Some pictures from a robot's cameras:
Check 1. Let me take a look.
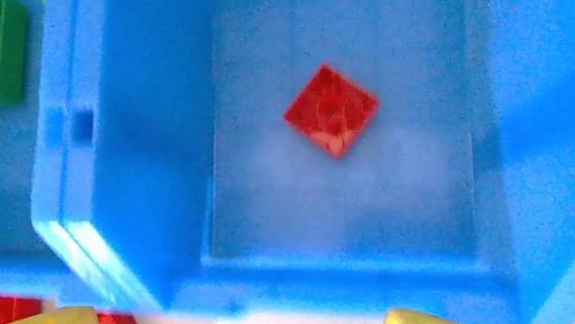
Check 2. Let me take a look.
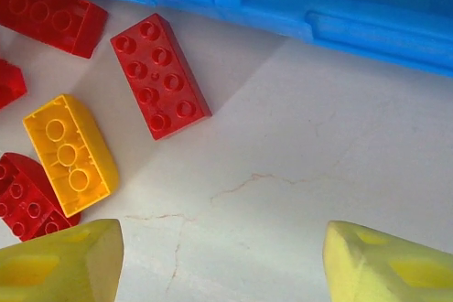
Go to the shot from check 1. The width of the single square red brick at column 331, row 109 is 1.3 in.
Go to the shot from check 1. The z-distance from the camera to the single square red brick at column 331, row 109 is 8.4 in.
